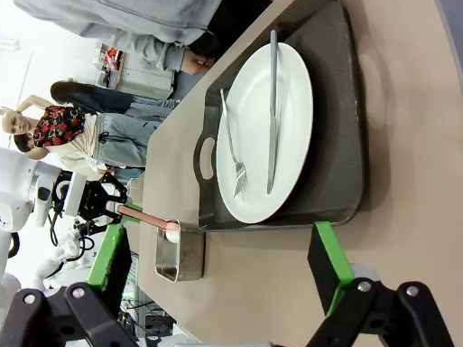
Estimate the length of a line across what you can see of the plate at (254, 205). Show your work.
Real size: about 24.9 cm
Edges: (244, 222), (284, 44)
Apparent size = sqrt((284 - 244)^2 + (222 - 44)^2) = 182 px
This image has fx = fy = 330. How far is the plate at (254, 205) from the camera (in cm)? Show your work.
Distance from the camera = focal length * real size / apparent size = 330 * 24.9 / 182 = 45.1 cm
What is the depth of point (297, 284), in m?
0.358
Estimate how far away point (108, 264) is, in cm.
10.9
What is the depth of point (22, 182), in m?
0.538
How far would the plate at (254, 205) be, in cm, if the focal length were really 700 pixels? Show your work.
Distance from the camera = focal length * real size / apparent size = 700 * 24.9 / 182 = 95.8 cm
